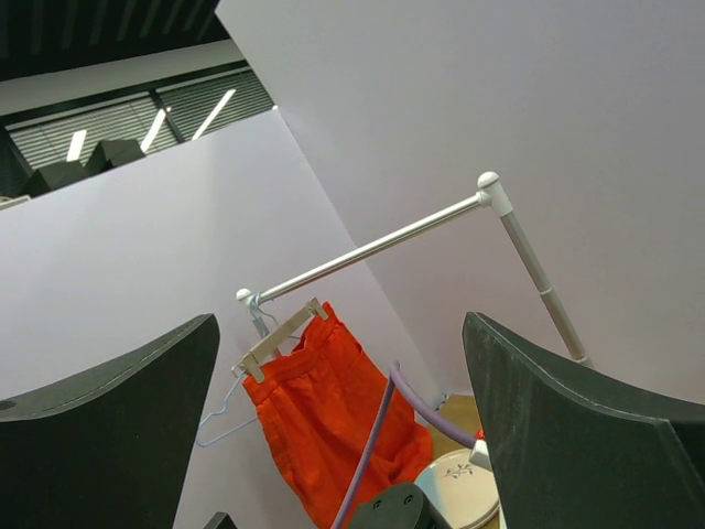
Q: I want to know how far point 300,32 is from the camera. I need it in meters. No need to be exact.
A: 0.99 m.
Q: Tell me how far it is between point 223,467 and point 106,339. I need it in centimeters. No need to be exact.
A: 35 cm.
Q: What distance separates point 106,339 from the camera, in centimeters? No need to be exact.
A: 82 cm.
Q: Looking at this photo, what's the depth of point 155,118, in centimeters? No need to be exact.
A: 309 cm.
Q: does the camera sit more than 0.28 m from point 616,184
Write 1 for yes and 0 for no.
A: 1
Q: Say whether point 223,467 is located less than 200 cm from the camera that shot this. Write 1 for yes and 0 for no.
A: 1
